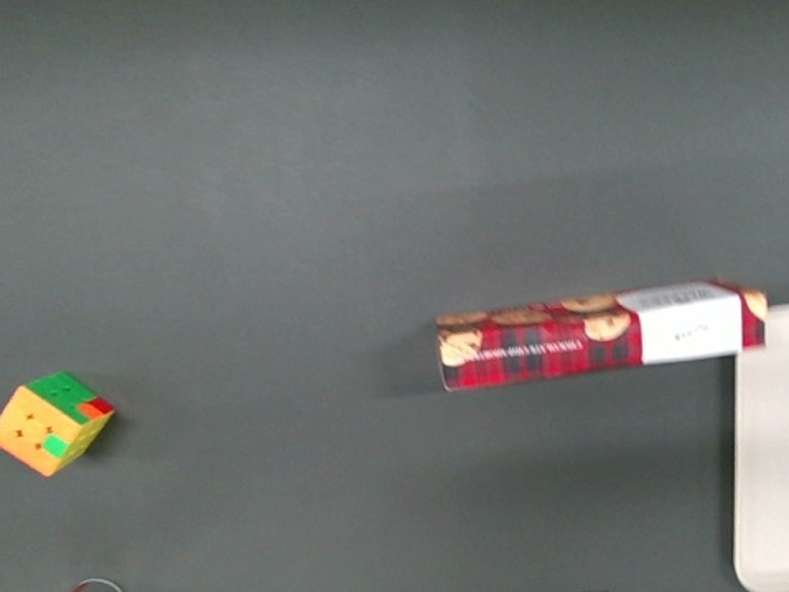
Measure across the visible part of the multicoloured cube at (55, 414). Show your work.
True size ~ 7.8 cm
Edge pixels: (24, 462), (78, 381)
Apparent size = sqrt((78 - 24)**2 + (462 - 381)**2) = 97 px
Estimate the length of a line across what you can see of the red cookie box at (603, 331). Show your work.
True size ~ 23.5 cm
Edge pixels: (440, 353), (767, 311)
Apparent size = sqrt((767 - 440)**2 + (353 - 311)**2) = 330 px
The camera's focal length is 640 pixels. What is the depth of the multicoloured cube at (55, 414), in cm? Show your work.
Depth = focal length * true size / apparent size = 640 * 7.8 / 97 = 51.5 cm
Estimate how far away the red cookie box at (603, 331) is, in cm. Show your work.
Depth = focal length * true size / apparent size = 640 * 23.5 / 330 = 45.6 cm
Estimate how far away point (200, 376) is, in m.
0.553
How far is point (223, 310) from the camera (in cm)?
53.9
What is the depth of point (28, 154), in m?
0.511
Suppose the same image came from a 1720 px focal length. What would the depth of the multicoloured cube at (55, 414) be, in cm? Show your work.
Depth = focal length * true size / apparent size = 1720 * 7.8 / 97 = 138.3 cm
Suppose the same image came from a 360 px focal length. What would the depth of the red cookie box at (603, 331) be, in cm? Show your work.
Depth = focal length * true size / apparent size = 360 * 23.5 / 330 = 25.6 cm
